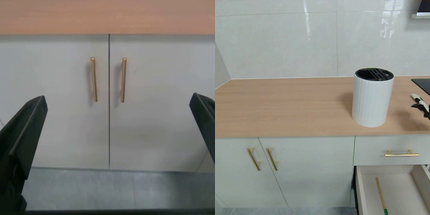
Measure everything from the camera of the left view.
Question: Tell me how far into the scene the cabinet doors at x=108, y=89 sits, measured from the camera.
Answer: Its depth is about 61.2 centimetres.

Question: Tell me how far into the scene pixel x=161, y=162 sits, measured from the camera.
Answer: Its depth is about 90.8 centimetres.

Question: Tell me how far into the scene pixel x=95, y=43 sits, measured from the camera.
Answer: Its depth is about 50.2 centimetres.

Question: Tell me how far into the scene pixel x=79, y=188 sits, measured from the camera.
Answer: Its depth is about 103.9 centimetres.

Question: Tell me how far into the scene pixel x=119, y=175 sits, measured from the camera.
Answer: Its depth is about 108.5 centimetres.

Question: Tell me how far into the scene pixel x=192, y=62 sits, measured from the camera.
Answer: Its depth is about 53.5 centimetres.

